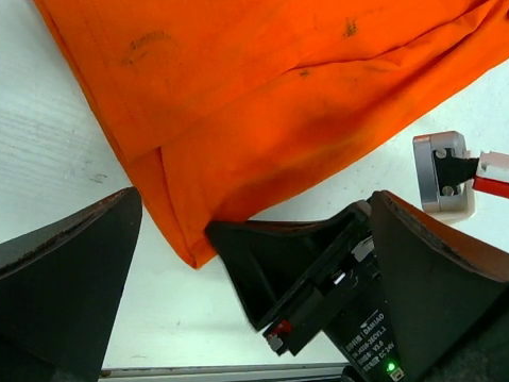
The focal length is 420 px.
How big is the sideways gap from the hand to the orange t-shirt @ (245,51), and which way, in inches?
Left: 0.5 in.
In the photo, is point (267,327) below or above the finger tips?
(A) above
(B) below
B
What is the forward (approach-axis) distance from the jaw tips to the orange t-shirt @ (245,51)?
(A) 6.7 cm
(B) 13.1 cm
B
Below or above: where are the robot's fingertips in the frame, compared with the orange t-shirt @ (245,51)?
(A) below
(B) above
A
